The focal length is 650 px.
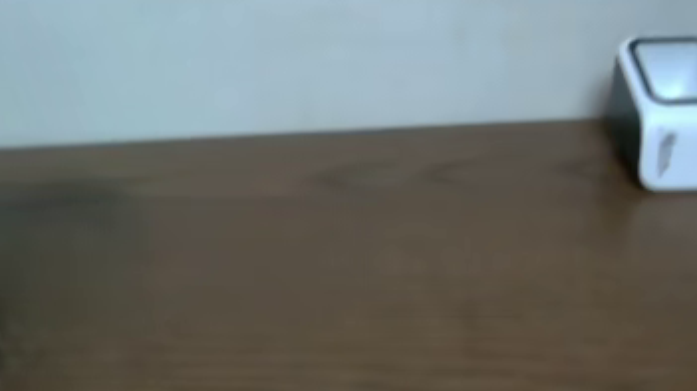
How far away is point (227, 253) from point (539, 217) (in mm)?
222

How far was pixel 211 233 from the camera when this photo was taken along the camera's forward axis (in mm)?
471

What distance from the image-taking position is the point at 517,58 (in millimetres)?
584

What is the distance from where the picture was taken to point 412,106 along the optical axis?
607 millimetres

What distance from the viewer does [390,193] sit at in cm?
50.3

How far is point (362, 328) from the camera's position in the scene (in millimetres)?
369

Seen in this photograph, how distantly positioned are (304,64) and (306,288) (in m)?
0.257

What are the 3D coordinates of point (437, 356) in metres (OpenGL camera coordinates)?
(0.049, -0.087, -0.344)

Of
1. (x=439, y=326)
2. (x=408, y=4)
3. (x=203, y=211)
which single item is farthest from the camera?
(x=408, y=4)

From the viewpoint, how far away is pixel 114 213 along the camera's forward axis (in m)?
0.508

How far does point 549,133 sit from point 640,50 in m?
0.107

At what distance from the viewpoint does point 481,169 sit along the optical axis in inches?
20.85

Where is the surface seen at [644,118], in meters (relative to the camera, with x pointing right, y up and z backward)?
(0.212, 0.055, -0.454)

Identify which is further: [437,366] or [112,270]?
[112,270]

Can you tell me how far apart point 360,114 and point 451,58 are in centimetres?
9.8

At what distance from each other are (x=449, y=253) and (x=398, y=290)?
0.175 feet

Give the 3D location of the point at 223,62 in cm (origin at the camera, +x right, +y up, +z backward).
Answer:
(-11.1, 11.8, -59.4)

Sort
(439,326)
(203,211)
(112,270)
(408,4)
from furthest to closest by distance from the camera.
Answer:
1. (408,4)
2. (203,211)
3. (112,270)
4. (439,326)

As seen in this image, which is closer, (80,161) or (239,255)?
(239,255)

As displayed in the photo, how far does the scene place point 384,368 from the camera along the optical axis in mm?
340

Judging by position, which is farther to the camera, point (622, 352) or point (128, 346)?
point (128, 346)

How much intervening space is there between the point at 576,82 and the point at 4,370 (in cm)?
50.4

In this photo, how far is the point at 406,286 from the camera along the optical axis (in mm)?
399
